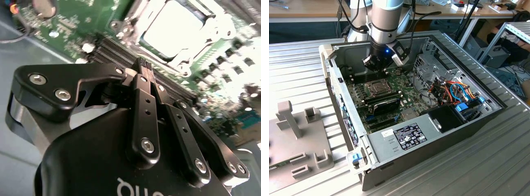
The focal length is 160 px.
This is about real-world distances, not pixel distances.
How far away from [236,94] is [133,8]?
0.521 ft

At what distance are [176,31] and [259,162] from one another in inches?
6.85

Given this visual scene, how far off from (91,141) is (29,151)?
76mm

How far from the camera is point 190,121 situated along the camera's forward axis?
115mm

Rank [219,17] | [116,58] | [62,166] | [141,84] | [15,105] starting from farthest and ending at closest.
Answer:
[116,58]
[219,17]
[141,84]
[15,105]
[62,166]

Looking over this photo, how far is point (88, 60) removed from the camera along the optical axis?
0.182m

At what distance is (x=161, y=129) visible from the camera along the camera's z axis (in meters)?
0.095

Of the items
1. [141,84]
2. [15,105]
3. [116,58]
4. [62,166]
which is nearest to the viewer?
[62,166]

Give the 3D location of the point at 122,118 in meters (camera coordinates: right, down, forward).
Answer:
(-0.004, 0.011, 0.087)

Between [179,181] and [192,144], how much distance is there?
2.2 cm

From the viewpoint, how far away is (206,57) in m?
0.173

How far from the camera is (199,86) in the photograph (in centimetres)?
19.0

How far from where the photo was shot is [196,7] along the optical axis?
5.59 inches

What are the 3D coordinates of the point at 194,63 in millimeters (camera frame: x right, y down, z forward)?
(72, -38, 179)

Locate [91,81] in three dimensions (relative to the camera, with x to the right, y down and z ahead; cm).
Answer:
(-2.3, -1.0, 9.7)

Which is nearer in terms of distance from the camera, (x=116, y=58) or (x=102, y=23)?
(x=102, y=23)

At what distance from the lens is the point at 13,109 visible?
0.078m

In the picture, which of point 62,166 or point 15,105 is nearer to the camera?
point 62,166

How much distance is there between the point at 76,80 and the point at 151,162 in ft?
0.184

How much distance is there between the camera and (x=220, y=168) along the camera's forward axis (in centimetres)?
8.8

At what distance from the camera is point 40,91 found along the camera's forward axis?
0.070 meters

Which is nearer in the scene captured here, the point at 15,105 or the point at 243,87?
the point at 15,105
